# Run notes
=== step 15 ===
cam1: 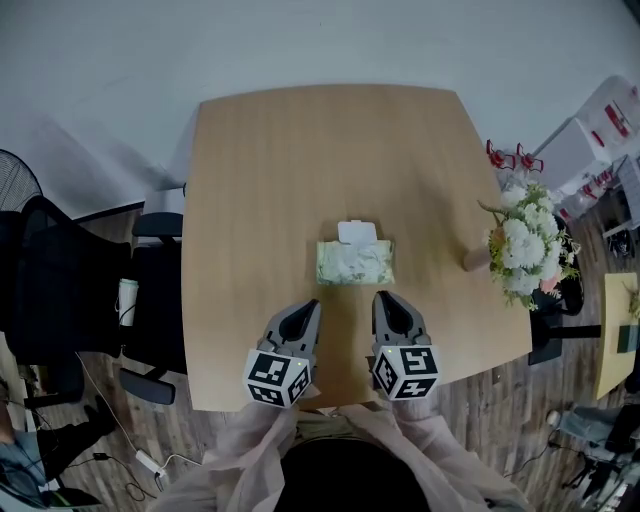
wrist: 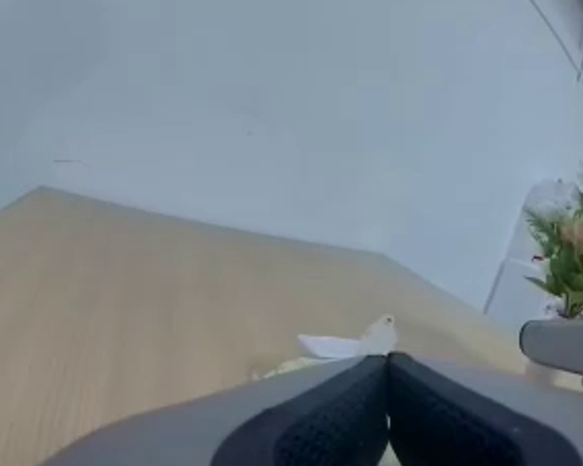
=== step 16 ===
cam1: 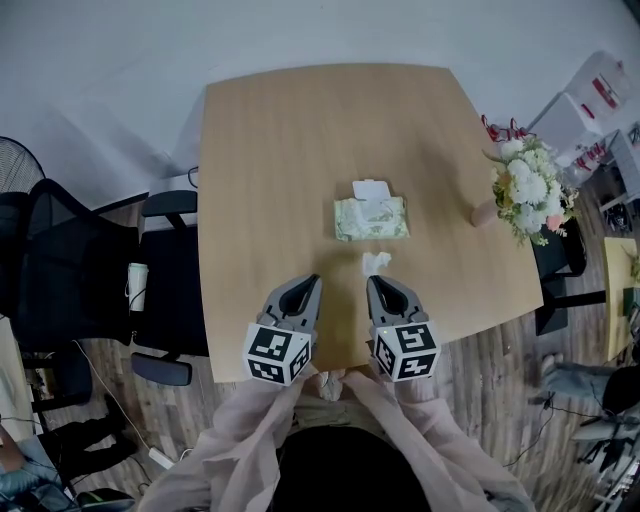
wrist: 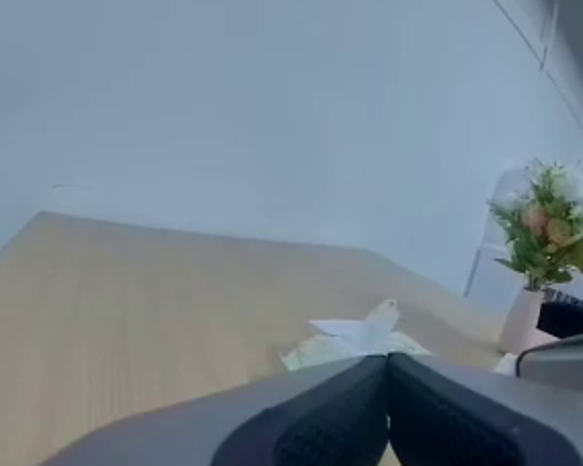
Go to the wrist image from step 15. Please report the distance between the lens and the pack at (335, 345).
About 29.8 cm.
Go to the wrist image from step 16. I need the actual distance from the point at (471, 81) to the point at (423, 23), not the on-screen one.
Around 38.3 cm, point to point.
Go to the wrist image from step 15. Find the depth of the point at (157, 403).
24.2 cm.
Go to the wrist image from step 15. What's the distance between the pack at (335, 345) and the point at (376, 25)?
Just about 89.1 cm.
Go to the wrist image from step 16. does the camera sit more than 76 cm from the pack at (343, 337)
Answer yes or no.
no
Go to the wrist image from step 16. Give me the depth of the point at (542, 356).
About 10.8 cm.
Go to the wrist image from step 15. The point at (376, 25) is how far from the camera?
Close to 77.8 cm.
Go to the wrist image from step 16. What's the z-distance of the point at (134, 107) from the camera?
It's about 71.0 cm away.
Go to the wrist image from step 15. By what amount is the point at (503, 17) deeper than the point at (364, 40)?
Around 12.0 cm deeper.
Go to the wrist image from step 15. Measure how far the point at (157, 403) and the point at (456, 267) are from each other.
My estimate is 126.6 cm.
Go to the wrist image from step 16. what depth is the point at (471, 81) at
Approximately 113.6 cm.
